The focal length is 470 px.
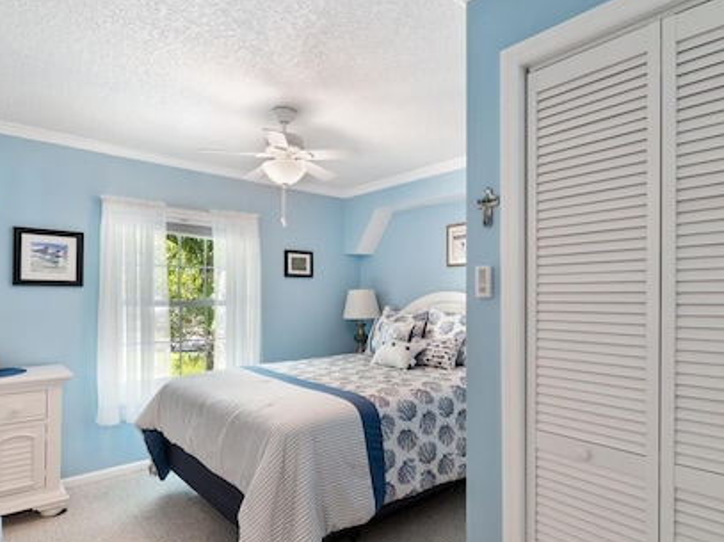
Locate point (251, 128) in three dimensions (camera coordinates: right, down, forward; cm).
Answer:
(-72, -94, 317)

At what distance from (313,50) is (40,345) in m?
2.76

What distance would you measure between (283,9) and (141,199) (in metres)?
2.40

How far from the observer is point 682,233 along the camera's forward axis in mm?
1138

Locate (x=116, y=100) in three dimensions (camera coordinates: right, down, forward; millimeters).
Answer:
(-1382, -960, 2751)

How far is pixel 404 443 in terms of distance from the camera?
8.20 feet

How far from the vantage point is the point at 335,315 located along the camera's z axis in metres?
4.92

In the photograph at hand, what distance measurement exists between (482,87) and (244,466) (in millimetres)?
1915

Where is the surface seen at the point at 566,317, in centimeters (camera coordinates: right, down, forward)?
(62, 14, 136)

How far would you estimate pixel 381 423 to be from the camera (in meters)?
2.41

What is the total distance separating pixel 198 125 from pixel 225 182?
113 cm

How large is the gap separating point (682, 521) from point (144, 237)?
3.69 metres

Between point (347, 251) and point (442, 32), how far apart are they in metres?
3.15

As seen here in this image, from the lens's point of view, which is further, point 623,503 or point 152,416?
point 152,416

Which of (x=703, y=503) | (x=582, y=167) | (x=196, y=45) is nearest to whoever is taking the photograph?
(x=703, y=503)

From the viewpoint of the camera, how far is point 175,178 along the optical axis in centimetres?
394

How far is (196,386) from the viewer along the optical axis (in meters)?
2.88

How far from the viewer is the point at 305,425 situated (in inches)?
83.8

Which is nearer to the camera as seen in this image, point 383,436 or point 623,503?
point 623,503

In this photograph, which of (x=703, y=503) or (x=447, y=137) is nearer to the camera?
(x=703, y=503)

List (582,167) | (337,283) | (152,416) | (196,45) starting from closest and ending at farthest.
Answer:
(582,167), (196,45), (152,416), (337,283)

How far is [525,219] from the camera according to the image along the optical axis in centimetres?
148

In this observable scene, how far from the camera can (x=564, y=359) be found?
1.37m
